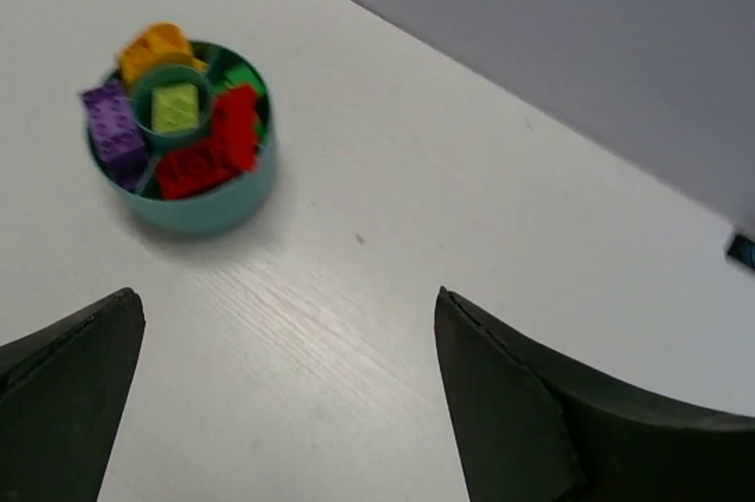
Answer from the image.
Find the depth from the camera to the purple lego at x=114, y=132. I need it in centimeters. approximately 40.4 centimeters
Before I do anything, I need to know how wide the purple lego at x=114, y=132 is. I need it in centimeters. approximately 3.4 centimeters
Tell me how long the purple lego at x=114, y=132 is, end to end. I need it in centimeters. approximately 7.9 centimeters
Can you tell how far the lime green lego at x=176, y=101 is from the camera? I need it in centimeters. approximately 42.1 centimeters
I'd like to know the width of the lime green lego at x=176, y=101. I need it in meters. approximately 0.034 meters
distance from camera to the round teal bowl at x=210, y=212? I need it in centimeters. approximately 43.4 centimeters
